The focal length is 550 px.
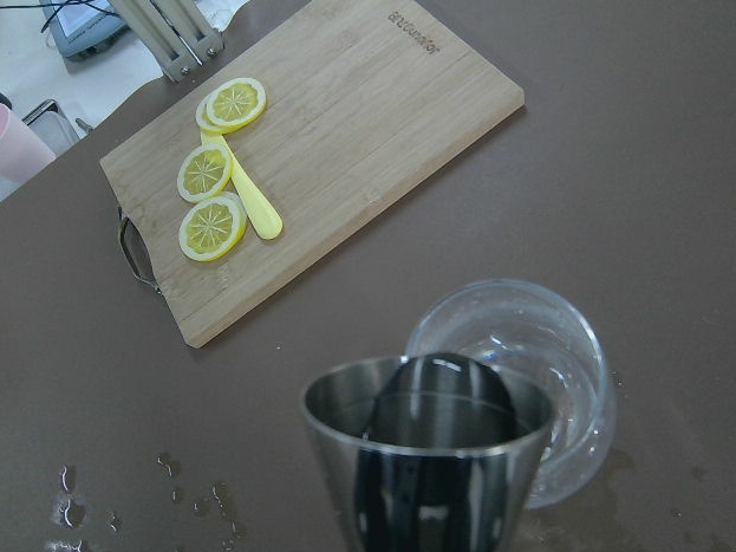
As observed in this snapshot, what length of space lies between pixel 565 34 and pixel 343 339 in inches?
12.23

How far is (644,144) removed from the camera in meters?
0.396

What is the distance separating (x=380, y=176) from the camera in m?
0.435

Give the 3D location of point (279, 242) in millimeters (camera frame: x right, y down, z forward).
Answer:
(-71, -26, 439)

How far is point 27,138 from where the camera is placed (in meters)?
0.640

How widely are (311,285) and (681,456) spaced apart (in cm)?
27.3

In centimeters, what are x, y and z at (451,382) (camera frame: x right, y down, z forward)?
(3.3, 4.2, 21.4)

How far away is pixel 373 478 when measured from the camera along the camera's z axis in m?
0.175

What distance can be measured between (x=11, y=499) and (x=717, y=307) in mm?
541

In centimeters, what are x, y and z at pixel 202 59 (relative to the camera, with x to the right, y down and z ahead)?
(-17.0, -22.2, 56.4)

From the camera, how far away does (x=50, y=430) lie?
45.6cm

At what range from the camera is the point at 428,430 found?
0.692 feet

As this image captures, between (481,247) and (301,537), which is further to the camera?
(481,247)

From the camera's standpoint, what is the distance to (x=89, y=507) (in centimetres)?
41.8

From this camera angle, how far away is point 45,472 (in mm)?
442

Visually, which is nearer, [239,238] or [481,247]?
[481,247]

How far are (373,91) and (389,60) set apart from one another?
0.110 ft

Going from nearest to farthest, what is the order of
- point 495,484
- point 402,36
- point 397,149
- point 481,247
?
point 495,484 → point 481,247 → point 397,149 → point 402,36

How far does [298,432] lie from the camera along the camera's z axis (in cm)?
39.2

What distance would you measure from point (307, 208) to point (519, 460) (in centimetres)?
30.7

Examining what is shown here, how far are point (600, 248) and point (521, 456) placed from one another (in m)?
0.243

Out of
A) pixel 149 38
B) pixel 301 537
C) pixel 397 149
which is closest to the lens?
pixel 301 537

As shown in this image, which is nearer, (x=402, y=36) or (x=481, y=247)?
(x=481, y=247)
